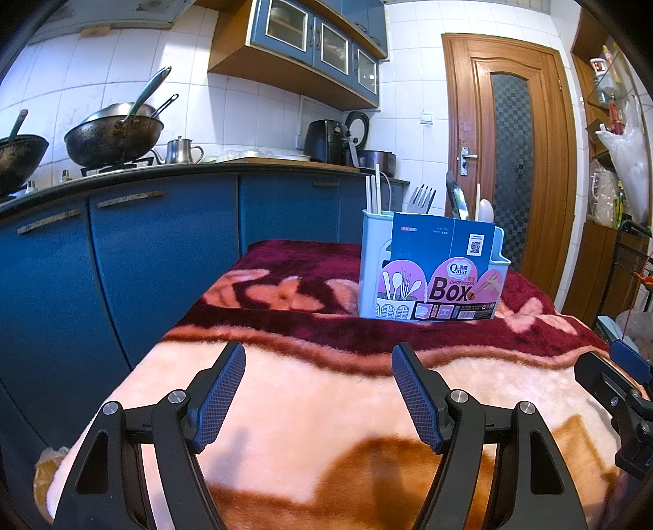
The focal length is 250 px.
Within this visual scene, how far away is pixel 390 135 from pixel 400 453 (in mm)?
1760

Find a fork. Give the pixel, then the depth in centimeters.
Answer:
(422, 199), 27.8 centimeters

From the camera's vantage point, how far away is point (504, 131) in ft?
3.243

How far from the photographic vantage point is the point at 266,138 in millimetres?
1171

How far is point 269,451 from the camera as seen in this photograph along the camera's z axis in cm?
12.2

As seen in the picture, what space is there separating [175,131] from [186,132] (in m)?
0.053

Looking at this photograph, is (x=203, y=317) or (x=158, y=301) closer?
(x=203, y=317)

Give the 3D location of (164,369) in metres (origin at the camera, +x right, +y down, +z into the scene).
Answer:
(-0.133, 0.077, 0.174)

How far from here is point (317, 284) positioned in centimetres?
35.3

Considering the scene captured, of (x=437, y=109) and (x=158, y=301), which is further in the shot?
(x=437, y=109)

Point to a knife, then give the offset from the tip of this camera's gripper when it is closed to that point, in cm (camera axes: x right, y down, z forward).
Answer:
(456, 200), offset (16.6, -13.1, 13.4)

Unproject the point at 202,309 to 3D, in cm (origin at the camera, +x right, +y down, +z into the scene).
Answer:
(-14.2, 3.6, 27.9)

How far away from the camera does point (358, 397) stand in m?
0.166

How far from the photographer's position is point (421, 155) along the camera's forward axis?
1381 mm

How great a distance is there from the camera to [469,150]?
3.823ft

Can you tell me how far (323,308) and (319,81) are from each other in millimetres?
1280

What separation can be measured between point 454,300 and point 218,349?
0.819ft

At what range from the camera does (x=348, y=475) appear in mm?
108

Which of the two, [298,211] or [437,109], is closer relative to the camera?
[298,211]

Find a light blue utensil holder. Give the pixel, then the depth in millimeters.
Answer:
[432, 277], 244 millimeters
